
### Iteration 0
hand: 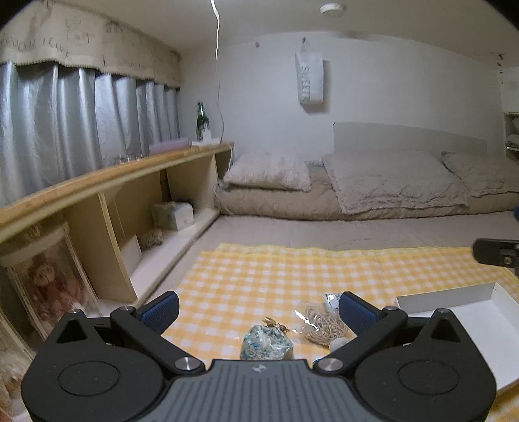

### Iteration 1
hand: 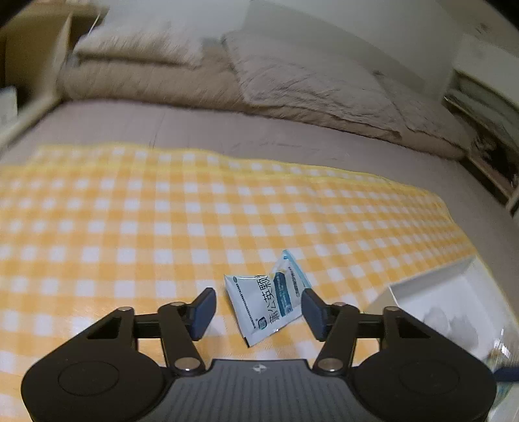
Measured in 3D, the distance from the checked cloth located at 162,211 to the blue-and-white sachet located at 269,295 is 15.6 centimetres.
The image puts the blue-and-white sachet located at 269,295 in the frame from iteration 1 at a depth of 20.9 centimetres.
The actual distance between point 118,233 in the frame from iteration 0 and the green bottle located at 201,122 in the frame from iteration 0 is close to 84.9 centimetres.
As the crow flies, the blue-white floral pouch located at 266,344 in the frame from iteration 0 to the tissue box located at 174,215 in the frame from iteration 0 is 64.3 centimetres.
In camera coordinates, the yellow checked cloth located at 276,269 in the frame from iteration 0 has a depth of 68.0 centimetres.
